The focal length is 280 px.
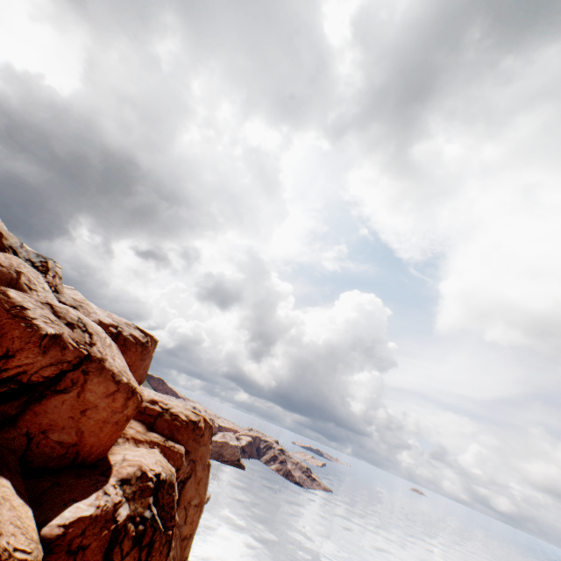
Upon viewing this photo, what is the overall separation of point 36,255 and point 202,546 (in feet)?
179

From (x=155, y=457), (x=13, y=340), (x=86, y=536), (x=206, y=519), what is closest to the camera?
(x=86, y=536)

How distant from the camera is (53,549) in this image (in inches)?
720

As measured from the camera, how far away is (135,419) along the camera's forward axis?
4159 centimetres

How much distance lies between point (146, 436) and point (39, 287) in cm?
2550

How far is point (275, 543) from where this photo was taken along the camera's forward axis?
61281 mm

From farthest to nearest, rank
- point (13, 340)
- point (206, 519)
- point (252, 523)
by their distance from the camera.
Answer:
point (252, 523) > point (206, 519) > point (13, 340)

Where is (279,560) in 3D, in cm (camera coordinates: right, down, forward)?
(-26, 5454, 5462)

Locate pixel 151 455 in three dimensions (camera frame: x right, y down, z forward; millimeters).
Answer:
(-14267, 19297, 30953)

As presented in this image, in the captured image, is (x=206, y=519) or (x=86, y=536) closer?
(x=86, y=536)

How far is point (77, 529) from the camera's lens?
1952cm

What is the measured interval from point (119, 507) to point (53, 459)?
24.1 feet

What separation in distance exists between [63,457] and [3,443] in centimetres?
467

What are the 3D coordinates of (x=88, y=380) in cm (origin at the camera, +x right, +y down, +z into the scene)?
(-1847, 963, 2692)

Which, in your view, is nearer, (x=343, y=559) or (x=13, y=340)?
(x=13, y=340)

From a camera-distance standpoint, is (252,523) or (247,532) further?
(252,523)

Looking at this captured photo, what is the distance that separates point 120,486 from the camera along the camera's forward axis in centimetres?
2511

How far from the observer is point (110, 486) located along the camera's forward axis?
24.2 m

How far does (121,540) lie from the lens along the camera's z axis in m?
22.2

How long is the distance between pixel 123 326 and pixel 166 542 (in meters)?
24.1

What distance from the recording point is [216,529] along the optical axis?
188 ft

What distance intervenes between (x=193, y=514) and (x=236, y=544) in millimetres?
18601

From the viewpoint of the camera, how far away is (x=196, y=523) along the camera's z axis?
44.8 metres
